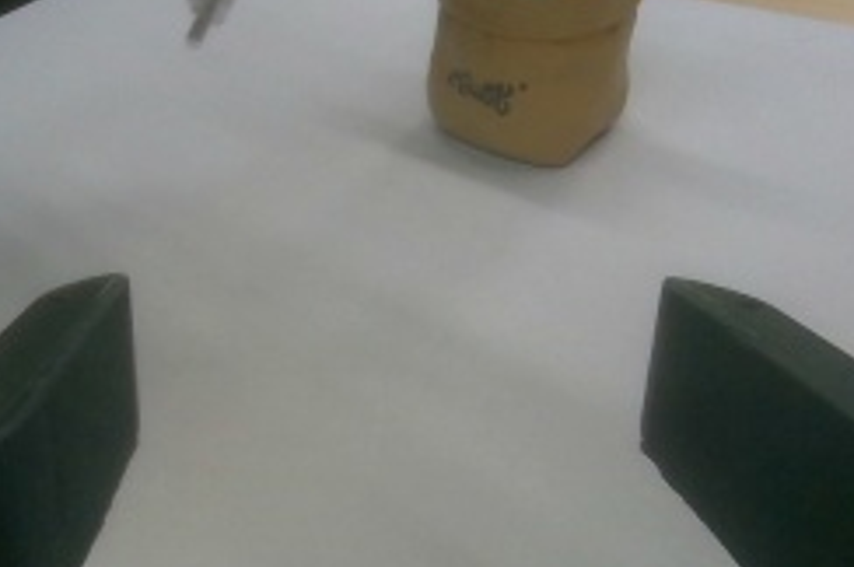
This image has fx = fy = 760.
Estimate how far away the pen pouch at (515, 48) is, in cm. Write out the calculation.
Physical size ≈ 7.5 cm
Opposite edges: (436, 39), (624, 62)
Size in pixels = √((624 − 436)² + (62 − 39)²) = 189 px
Distance from the camera = focal length × physical size / size in pixels = 760 × 7.5 / 189 = 30.2 cm
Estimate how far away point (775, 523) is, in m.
0.076
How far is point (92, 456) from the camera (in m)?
0.082
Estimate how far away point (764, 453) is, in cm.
7.8
